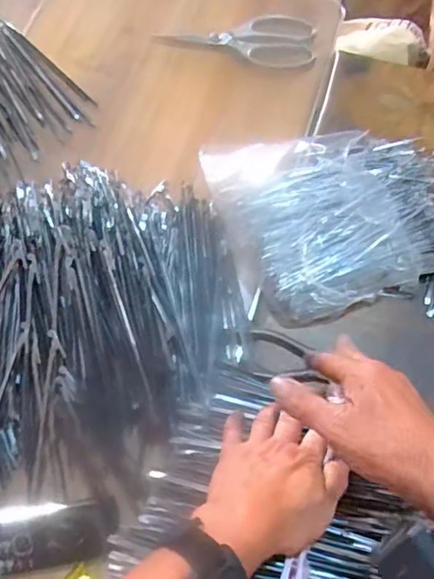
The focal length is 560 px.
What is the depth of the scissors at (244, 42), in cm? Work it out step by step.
Edges: (153, 39), (315, 39)
Actual size across the view ≈ 20.1 cm
Apparent size = 315 - 153 = 162 px
Depth = focal length × actual size / apparent size = 560 × 20.1 / 162 = 69.5 cm
